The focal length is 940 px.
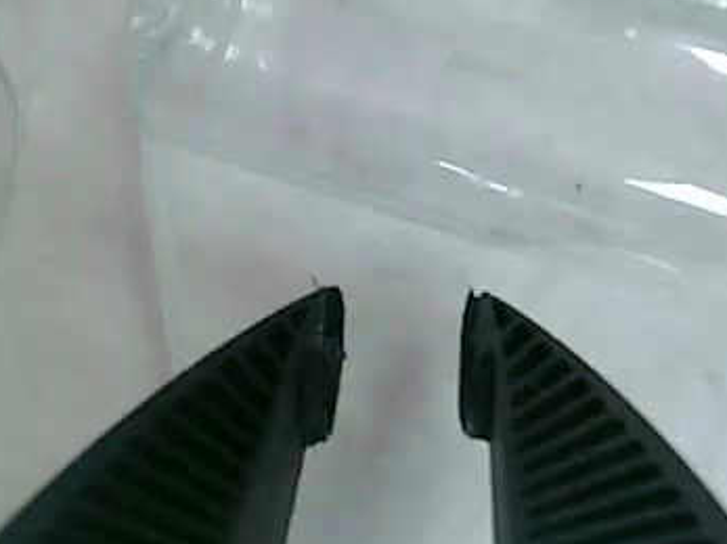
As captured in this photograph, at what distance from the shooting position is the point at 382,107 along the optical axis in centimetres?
17.3

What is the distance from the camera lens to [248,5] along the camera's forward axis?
174 millimetres

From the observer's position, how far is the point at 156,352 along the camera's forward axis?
6.83 inches

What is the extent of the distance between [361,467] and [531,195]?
0.060m

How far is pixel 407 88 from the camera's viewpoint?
0.173 m

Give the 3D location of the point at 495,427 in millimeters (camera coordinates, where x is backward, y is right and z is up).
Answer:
(-116, 16, -19)

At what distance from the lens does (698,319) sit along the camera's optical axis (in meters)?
0.177

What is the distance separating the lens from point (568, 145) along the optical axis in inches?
6.79

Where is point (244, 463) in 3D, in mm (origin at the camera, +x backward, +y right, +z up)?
(-104, -13, -20)

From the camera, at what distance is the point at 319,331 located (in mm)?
131

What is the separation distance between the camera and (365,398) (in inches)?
6.99

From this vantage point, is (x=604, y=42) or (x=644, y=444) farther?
(x=604, y=42)

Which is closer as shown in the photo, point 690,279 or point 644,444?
point 644,444

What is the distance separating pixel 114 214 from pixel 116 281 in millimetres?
13

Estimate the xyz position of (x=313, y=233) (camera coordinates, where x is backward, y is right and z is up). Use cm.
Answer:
(-17.9, -1.0, 0.7)

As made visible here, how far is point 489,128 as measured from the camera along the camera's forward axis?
0.173 metres

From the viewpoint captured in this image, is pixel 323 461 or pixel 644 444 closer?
pixel 644 444

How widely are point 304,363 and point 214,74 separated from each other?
0.232 ft

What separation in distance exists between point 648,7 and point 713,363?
0.068 m

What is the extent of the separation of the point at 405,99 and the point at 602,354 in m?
0.061
